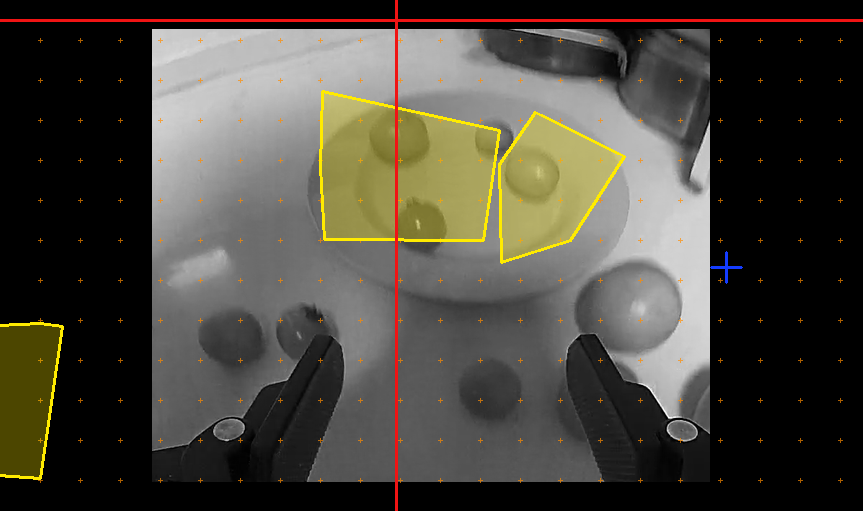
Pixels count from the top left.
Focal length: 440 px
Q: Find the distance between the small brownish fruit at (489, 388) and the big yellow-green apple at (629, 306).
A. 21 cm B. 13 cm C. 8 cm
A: C
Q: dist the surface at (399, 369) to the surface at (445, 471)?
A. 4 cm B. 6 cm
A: B
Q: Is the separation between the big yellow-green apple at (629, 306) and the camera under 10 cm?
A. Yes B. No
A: B
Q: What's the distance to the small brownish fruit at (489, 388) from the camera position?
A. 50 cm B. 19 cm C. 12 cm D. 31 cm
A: B
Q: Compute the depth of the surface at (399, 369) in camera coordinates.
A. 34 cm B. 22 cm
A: B
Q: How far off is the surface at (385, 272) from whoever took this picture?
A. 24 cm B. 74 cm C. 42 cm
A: A
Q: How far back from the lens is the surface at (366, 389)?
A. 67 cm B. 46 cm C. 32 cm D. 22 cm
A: D
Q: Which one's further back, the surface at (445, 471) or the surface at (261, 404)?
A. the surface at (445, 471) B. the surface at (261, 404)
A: A
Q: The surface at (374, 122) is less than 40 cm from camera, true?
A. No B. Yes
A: B
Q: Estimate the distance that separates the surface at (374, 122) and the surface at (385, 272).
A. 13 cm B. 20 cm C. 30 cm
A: A
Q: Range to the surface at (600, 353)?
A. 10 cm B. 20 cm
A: A
